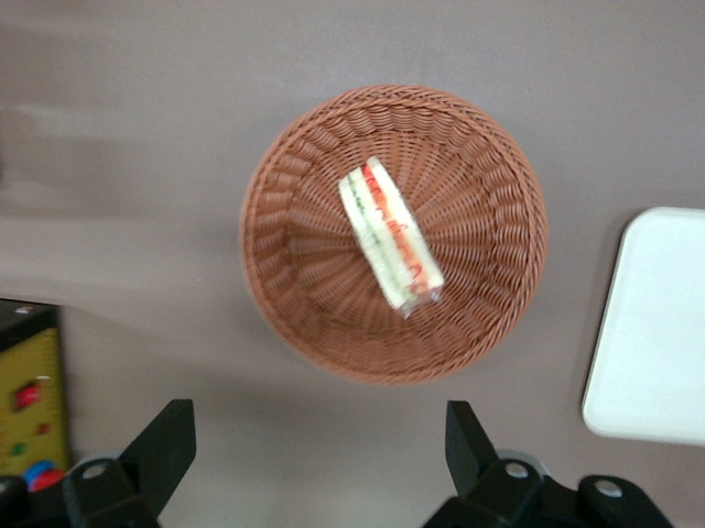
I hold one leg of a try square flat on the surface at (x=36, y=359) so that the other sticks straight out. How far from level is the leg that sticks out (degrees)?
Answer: 2 degrees.
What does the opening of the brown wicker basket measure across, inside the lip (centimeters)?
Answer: 27 centimeters.
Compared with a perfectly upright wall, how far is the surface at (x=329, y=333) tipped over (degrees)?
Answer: 37 degrees.
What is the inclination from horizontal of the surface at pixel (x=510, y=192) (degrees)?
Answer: 63 degrees.
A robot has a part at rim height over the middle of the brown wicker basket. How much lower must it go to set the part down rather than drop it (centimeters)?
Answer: 4 centimeters.
